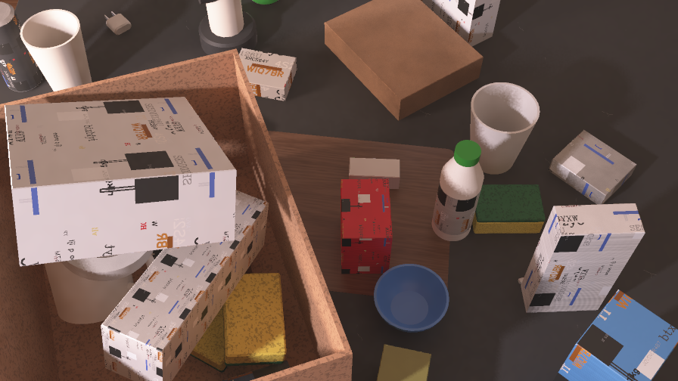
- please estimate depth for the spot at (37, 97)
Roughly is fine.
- 0.85 m
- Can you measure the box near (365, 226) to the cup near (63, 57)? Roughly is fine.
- 0.49 m
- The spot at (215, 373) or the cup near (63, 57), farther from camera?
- the cup near (63, 57)
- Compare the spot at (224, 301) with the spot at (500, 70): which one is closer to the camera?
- the spot at (224, 301)
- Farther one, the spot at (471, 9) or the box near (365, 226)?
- the spot at (471, 9)
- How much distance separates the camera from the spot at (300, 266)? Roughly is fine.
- 0.83 m
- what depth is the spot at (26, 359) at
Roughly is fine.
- 0.77 m
